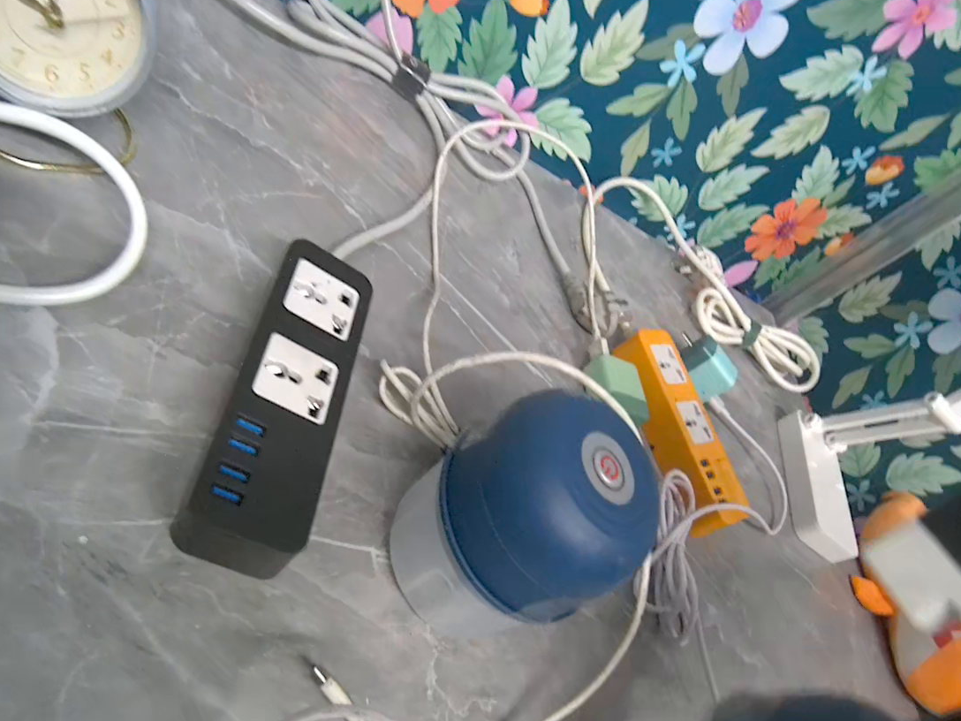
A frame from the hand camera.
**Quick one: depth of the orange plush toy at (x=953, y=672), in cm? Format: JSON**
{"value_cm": 51.8}

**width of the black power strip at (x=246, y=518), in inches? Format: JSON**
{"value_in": 1.8}

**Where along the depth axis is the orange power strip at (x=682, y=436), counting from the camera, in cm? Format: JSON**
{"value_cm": 45.5}

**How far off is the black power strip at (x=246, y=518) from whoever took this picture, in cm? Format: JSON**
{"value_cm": 23.2}

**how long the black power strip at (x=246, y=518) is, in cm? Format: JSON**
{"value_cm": 15.7}

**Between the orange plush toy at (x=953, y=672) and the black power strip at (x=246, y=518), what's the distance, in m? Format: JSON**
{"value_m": 0.609}

